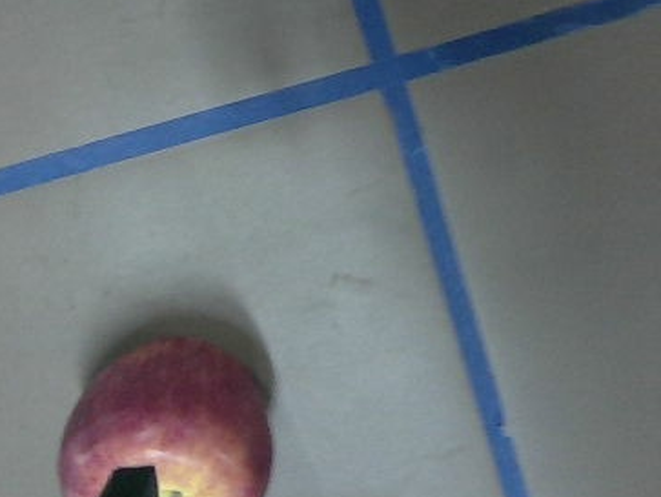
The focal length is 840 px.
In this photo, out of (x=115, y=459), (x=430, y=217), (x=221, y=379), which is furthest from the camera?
(x=430, y=217)

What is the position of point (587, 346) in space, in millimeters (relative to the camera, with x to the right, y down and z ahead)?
(104, 40, 345)

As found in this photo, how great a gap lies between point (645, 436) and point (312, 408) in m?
0.140

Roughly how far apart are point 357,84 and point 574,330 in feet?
0.436

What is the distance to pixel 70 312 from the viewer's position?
33.6 centimetres

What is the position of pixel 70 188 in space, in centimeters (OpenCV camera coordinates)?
(-9.8, -2.3, 32.0)

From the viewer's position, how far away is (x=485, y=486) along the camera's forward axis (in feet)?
1.193

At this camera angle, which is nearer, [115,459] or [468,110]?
[115,459]

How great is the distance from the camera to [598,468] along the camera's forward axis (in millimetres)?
362

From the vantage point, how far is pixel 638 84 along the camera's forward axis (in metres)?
0.312

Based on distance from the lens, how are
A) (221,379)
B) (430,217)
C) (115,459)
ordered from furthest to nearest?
1. (430,217)
2. (221,379)
3. (115,459)

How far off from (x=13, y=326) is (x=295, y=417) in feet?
0.386

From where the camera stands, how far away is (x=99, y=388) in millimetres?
299

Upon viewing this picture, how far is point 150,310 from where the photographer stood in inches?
13.24

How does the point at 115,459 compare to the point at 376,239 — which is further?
the point at 376,239

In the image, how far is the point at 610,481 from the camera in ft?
1.195

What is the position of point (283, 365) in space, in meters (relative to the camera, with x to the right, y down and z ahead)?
(-0.019, 0.047, 0.345)

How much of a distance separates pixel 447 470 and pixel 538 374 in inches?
2.22

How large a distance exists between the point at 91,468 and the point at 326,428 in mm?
107

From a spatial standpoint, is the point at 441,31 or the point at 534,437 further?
the point at 534,437

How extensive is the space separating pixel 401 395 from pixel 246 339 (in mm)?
67

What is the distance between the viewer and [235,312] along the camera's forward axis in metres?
0.337

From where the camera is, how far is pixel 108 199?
1.057 feet
